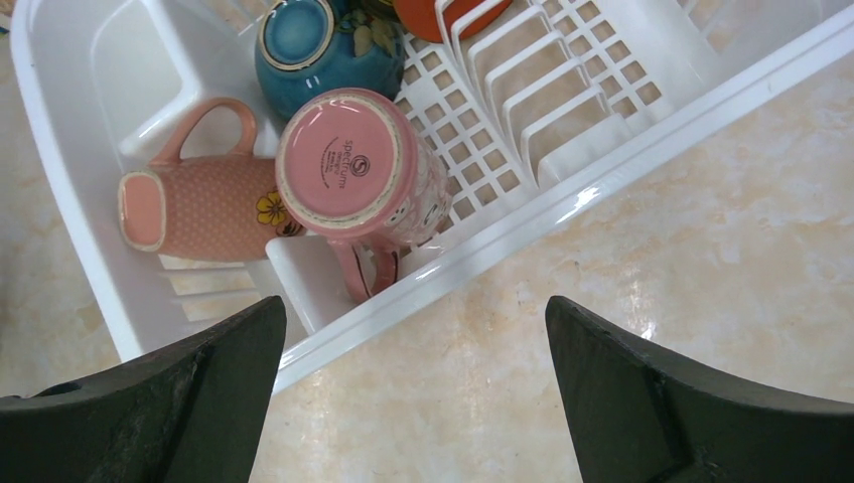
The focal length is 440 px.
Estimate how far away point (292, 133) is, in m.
0.247
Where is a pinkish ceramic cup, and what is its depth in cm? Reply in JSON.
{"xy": [360, 173], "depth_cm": 24.1}
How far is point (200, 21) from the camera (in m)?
0.338
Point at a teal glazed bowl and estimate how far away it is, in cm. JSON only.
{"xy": [327, 47], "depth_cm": 30.4}
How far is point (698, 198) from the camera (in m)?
0.315
